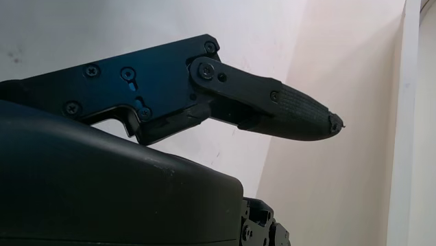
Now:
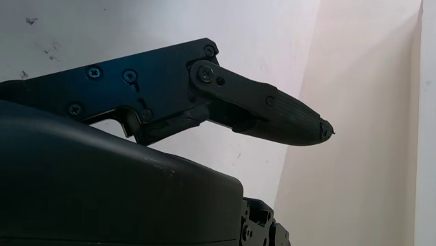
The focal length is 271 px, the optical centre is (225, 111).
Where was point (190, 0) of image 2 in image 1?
[170, 0]
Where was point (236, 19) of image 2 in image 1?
[218, 19]
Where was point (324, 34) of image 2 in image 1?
[310, 33]
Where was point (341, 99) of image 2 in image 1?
[325, 99]
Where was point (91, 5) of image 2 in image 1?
[61, 6]
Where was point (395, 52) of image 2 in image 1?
[378, 53]
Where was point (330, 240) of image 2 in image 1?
[310, 238]
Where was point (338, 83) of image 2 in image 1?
[322, 83]
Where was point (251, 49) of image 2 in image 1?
[234, 49]
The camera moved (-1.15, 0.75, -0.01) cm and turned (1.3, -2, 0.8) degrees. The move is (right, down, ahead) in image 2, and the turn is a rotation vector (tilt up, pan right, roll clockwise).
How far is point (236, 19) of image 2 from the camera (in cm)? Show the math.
In image 1: (218, 19)
Lens distortion: small
With the camera's turn undone = (218, 19) rotated by (-1.3, 2, -0.8) degrees = (226, 26)
Parallax in x = 226 - 236 = -10 px
Pixels from centre = 226 - 225 = 1 px
Depth = (focal length × move right - pixels from centre × move ahead) / parallax = (271 × (-1.15) - 1 × (-0.01)) / (-10) = (-311.65 - (-0.01)) / (-10) = -311.64 / (-10) = 31.2 cm
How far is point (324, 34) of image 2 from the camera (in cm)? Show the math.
In image 1: (310, 33)
Lens distortion: small
With the camera's turn undone = (310, 33) rotated by (-1.3, 2, -0.8) degrees = (319, 38)
Parallax in x = 319 - 324 = -5 px, too small to triangulate
Depth by eye ≈ 54.6 cm
